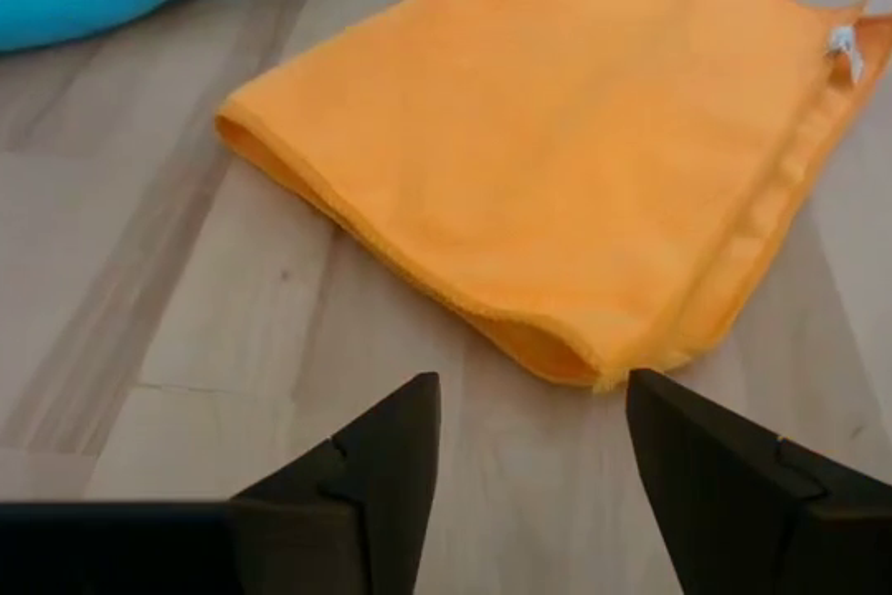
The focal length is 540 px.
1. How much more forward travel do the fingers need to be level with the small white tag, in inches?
8.6 inches
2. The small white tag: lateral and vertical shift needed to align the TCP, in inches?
7.2 inches to the right; 3.4 inches up
